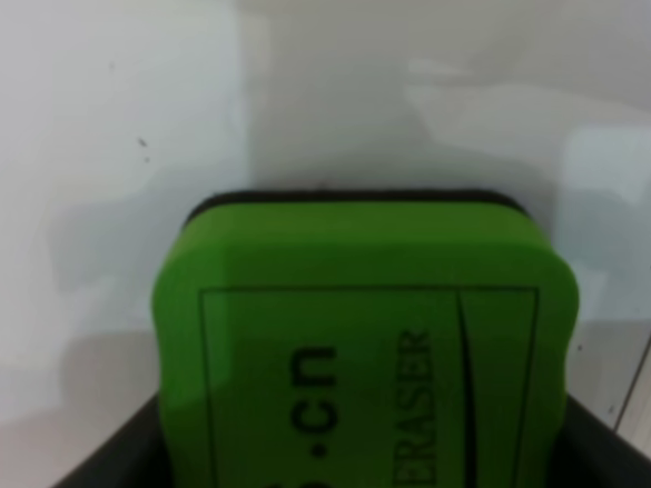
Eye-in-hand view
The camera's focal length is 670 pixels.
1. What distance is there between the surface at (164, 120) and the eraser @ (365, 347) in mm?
Best guess: 43 mm.
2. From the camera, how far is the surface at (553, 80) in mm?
Around 99 mm.
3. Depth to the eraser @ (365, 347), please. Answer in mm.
It's roughly 90 mm from the lens.
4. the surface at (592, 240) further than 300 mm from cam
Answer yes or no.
no
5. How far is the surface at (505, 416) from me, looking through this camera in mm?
93 mm.
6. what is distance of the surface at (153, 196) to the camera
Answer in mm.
102 mm, roughly.
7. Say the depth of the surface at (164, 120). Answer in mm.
97 mm or so.
